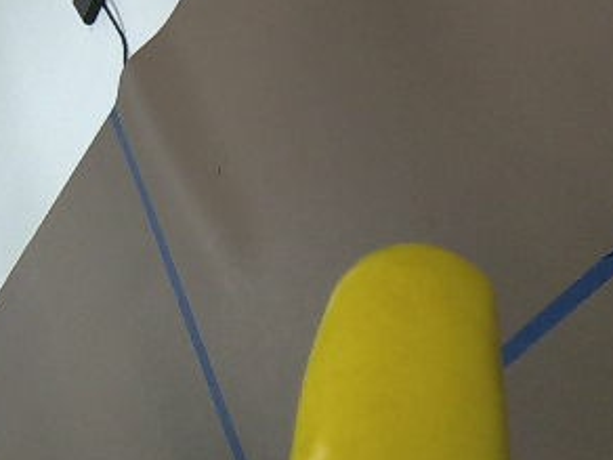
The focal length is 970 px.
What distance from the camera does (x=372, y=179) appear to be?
0.57 m

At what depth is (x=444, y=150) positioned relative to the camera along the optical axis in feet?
1.75

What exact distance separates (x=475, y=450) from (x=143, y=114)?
0.65 m

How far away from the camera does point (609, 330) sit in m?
0.45

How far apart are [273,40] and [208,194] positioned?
12.2 centimetres

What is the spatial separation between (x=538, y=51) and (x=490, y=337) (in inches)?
13.40

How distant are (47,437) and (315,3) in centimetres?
47.0

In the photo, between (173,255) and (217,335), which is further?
(173,255)

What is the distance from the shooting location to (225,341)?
2.209 feet

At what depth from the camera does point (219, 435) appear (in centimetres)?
67.1

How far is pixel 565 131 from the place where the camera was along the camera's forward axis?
1.555 feet

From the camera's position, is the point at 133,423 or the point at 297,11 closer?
the point at 297,11

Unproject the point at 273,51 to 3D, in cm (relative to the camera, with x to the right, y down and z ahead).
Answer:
(-2.2, -12.2, 65.6)

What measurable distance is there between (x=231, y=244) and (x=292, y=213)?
0.226 ft

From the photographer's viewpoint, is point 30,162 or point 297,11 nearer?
point 297,11

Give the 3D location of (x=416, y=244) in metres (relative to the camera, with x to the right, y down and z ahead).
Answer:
(0.062, 0.008, 0.545)

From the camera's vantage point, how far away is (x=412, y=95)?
0.56m

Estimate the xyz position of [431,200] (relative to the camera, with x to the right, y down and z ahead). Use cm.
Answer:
(6.9, -1.6, 53.8)

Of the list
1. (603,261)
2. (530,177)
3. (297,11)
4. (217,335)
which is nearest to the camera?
(603,261)

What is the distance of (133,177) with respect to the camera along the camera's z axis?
787 millimetres

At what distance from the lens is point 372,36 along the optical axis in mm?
583

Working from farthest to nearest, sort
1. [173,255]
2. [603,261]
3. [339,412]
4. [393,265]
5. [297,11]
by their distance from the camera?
1. [173,255]
2. [297,11]
3. [603,261]
4. [393,265]
5. [339,412]

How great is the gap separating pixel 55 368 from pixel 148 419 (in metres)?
0.16
